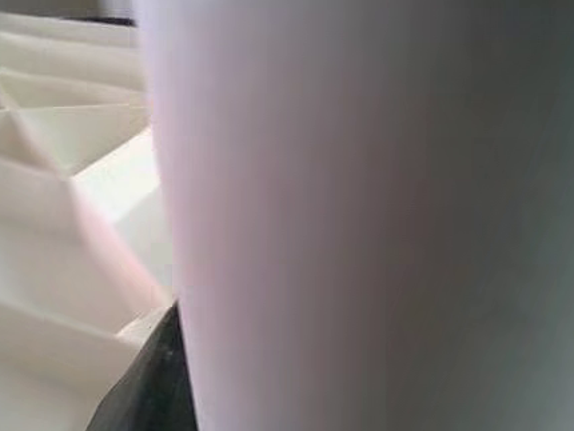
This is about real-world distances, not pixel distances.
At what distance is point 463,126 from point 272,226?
0.02 metres

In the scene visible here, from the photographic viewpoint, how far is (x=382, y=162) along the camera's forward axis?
0.04 m

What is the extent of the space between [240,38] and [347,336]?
2.8 cm

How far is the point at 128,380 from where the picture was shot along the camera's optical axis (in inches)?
2.53

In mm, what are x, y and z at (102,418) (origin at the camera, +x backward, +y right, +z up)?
(-62, -21, -23)

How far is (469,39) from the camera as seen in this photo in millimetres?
38

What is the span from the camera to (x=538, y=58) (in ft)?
0.12

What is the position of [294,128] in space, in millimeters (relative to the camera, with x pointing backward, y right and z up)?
(-44, 1, 7)

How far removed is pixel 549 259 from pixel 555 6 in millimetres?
20

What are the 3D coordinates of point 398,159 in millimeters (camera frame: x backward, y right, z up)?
(-42, 9, 4)

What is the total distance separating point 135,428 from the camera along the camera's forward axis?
5.8 cm

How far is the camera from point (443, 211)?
1.71 inches

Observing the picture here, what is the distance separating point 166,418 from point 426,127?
43mm

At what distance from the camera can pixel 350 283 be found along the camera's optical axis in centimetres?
4.8

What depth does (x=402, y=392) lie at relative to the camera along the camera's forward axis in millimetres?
51

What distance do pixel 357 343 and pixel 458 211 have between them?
16 millimetres

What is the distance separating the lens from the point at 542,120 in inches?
1.56

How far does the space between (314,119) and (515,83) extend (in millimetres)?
15
